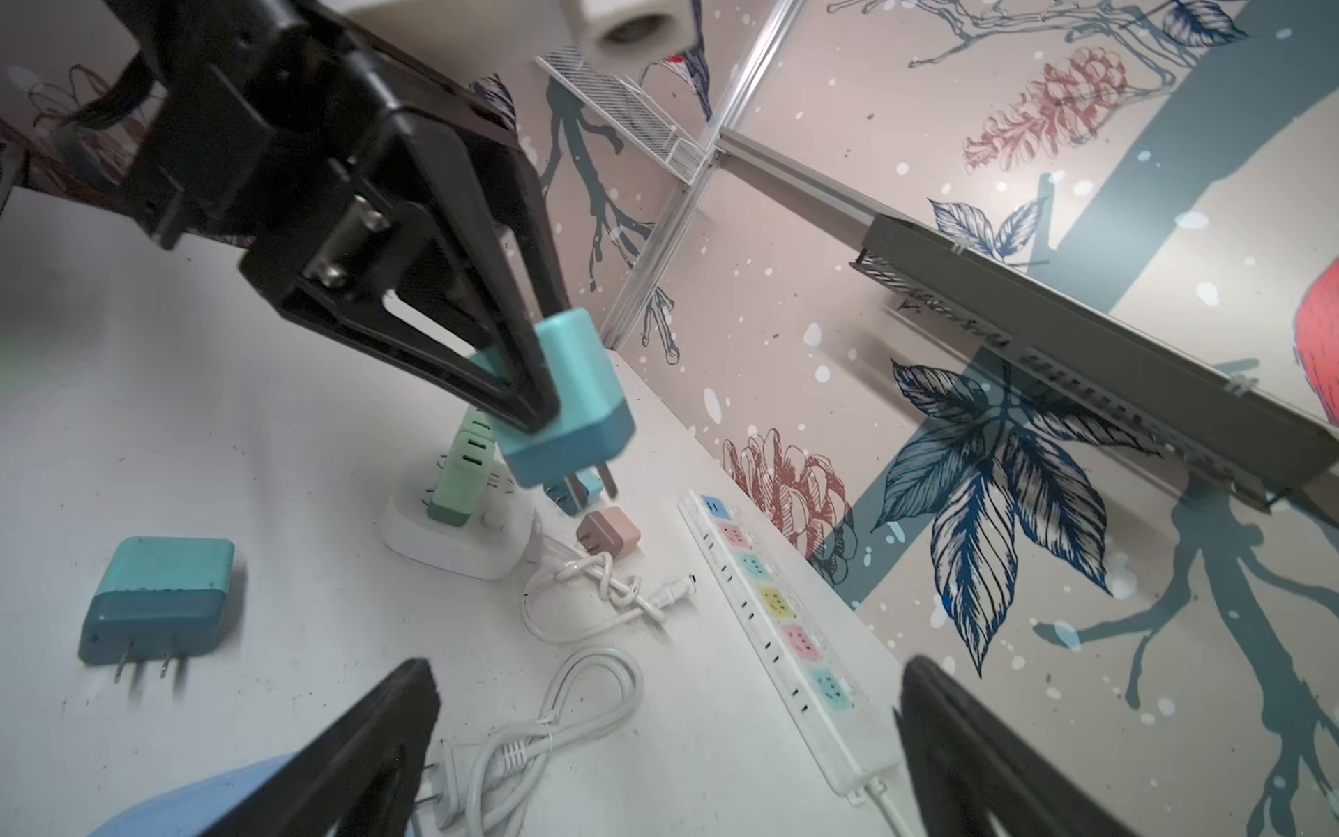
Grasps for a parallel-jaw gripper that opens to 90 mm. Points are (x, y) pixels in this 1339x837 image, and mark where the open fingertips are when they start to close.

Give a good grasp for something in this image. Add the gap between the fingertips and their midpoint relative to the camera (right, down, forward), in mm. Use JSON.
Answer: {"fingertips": [[583, 608], [628, 570]], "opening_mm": 70, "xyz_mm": [-49, 136, 388]}

